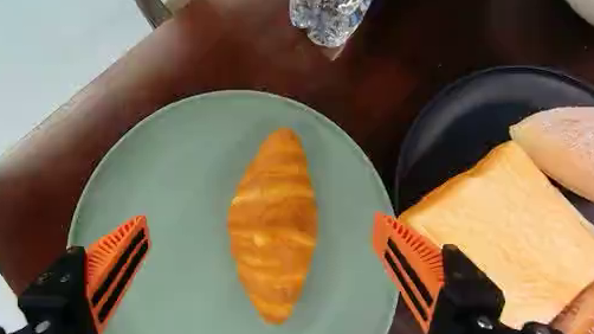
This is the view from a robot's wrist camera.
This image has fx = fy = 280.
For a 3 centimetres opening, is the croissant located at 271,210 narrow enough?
no
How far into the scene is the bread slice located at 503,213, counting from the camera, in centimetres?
It's roughly 20.4 centimetres from the lens.
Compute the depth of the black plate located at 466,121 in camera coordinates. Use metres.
Looks like 0.252 metres.
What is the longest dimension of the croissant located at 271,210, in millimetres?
Roughly 138 millimetres.
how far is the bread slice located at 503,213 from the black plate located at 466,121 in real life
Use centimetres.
I'd say 8.7 centimetres.
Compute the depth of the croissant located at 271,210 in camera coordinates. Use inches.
Estimated at 7.8 inches.
